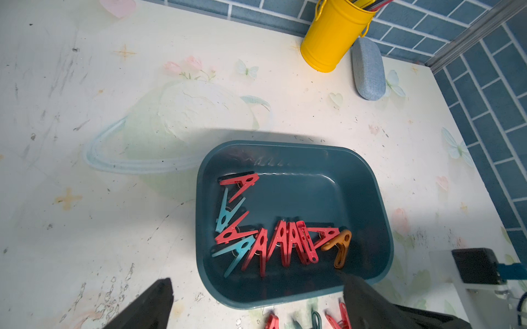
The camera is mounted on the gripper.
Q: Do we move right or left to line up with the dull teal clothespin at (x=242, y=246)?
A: left
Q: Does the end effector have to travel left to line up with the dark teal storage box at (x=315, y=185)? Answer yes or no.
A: No
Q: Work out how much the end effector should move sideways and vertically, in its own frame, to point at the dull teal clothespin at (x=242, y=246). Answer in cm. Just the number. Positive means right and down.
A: (-2.0, 9.9)
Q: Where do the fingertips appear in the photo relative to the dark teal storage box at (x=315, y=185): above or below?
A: Below
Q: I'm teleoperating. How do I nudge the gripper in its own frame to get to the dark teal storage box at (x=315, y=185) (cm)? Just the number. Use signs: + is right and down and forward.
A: (9.5, 6.5, 20.1)
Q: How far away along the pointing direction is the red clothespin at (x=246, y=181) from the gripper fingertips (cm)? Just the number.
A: 16.9
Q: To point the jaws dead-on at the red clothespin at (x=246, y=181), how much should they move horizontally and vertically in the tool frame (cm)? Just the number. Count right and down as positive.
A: (-1.7, 4.0)
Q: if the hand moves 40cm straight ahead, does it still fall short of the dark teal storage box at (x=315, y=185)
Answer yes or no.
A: No
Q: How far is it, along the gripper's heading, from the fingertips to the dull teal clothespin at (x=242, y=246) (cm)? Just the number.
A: 11.3
